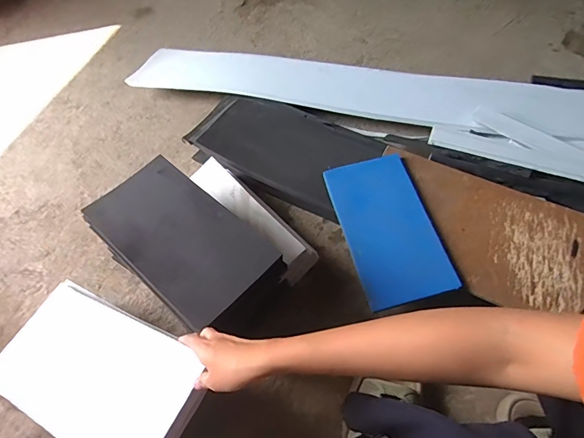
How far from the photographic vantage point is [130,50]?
1.10 metres

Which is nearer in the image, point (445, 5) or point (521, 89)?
point (521, 89)

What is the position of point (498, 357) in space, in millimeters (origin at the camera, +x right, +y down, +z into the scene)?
(152, 102, 297)

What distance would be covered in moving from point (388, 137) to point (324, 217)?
0.794 ft

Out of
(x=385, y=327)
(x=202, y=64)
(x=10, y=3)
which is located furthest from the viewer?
(x=10, y=3)

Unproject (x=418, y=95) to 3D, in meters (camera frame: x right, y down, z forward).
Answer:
(0.319, -0.312, 1.018)

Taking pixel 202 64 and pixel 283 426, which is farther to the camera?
pixel 202 64

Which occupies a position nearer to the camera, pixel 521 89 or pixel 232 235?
pixel 232 235

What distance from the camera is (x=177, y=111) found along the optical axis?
0.98 meters

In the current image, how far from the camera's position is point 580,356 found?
24.9 centimetres

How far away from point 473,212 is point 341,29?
0.71 m

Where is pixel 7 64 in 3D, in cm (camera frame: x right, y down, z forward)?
(-83.9, -45.5, 119.0)

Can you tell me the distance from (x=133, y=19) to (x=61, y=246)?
0.73m

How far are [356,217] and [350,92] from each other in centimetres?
47.7

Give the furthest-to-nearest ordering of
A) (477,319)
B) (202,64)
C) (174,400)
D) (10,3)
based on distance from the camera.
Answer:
(10,3) → (202,64) → (174,400) → (477,319)

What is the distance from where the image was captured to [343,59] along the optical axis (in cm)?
106.5

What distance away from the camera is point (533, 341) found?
284mm

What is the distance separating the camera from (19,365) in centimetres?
54.8

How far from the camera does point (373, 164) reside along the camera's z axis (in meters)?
0.76

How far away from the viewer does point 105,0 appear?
126.4 cm

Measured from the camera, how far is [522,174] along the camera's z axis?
76.2 centimetres

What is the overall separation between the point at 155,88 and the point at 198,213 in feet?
1.77

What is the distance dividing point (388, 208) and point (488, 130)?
0.31 m
